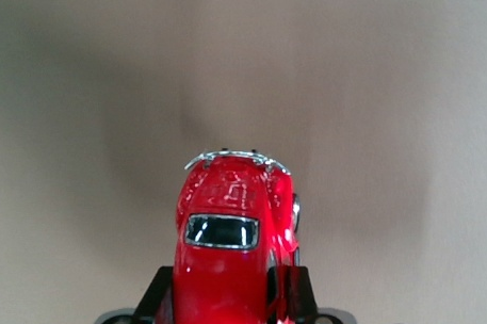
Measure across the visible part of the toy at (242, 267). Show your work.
Physical size ≈ 3.8 cm
Endpoints: (173, 265), (286, 269)
Size in the image = √((286 - 173)² + (269 - 265)²) = 113 px
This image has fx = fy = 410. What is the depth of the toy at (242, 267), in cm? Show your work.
Distance = focal length × physical size / size in the image = 410 × 3.8 / 113 = 13.8 cm
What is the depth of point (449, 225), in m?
0.17
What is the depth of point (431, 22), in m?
0.15
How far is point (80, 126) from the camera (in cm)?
19.9
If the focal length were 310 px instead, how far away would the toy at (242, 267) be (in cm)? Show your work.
Distance = focal length × physical size / size in the image = 310 × 3.8 / 113 = 10.4 cm
